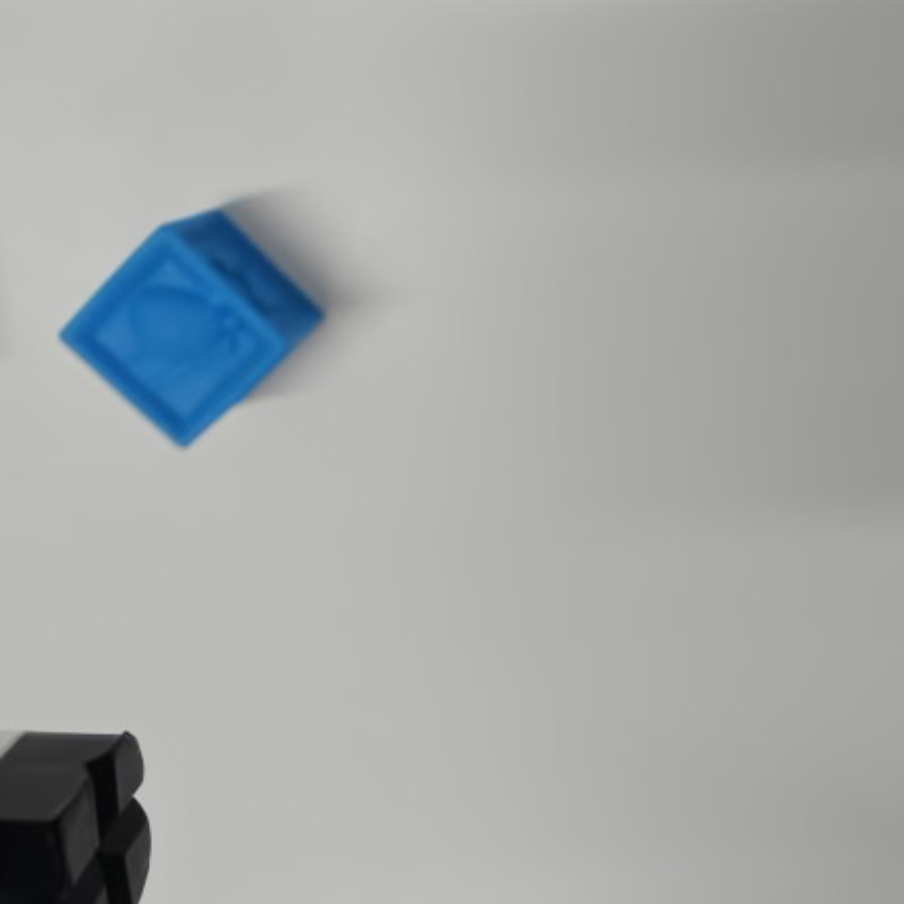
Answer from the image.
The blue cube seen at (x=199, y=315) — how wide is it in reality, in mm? Just about 69 millimeters.
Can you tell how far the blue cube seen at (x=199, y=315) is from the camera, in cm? Its depth is about 33.9 centimeters.
